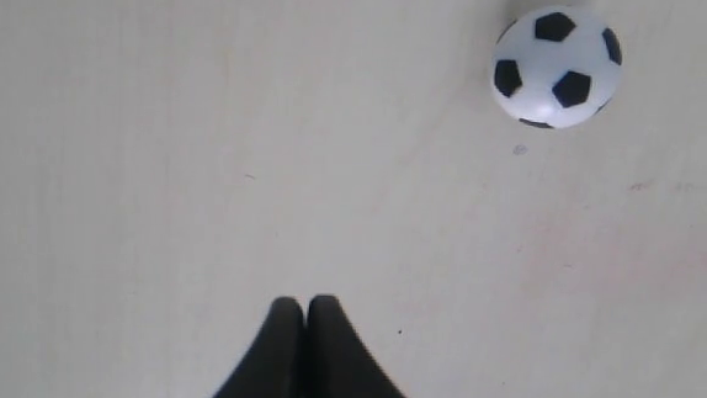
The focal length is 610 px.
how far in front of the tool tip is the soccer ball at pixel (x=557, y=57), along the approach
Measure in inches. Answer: 2.4
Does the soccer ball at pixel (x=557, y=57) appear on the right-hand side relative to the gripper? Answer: yes
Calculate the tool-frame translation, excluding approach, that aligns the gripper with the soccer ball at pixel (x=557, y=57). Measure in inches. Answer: right by 2.6 and up by 1.8
